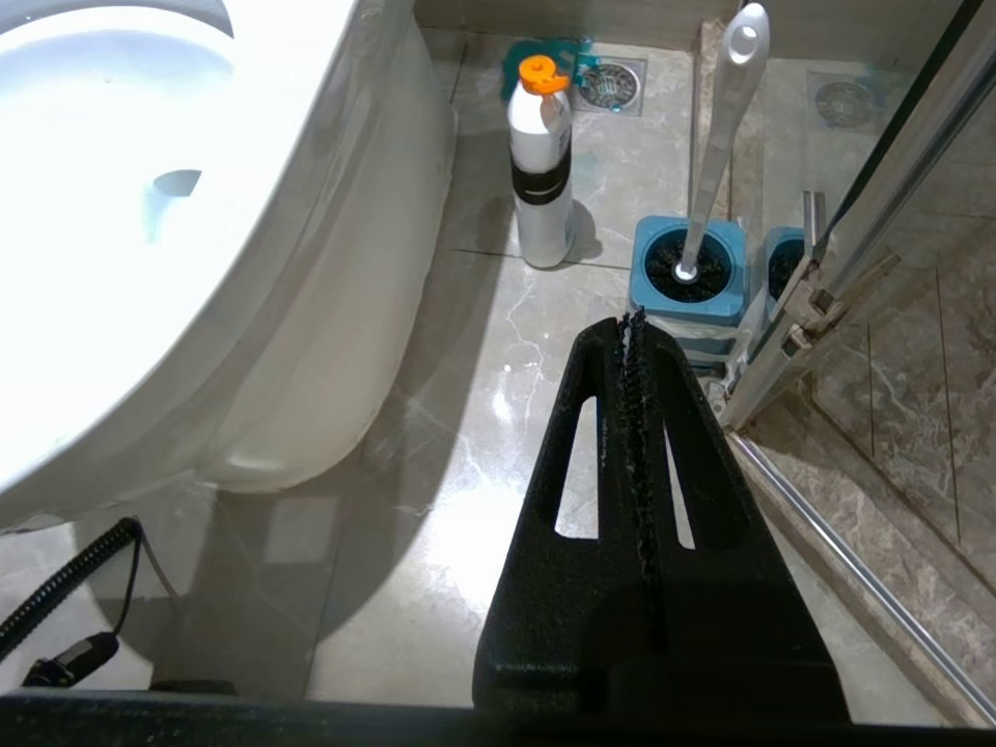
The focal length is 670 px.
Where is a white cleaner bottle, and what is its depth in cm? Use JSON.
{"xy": [537, 107], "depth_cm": 59.8}
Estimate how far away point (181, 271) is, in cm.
34.9
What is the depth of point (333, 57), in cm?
40.6
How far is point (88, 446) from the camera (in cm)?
32.6
